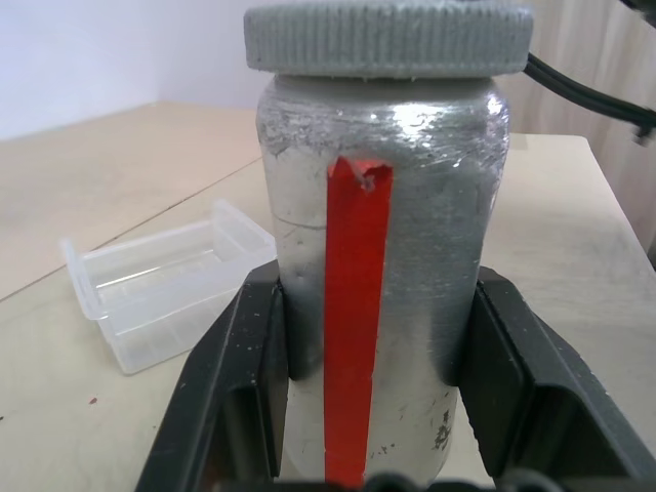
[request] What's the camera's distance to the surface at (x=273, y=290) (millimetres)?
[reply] 78 mm
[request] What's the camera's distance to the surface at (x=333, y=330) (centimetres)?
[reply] 6.8 cm
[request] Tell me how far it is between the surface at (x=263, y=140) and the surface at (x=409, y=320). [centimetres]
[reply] 3.9 cm
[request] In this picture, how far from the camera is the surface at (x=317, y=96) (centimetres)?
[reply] 6.1 cm
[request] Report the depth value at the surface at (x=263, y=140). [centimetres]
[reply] 6.9 cm
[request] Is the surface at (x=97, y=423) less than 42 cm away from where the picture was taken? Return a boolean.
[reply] True
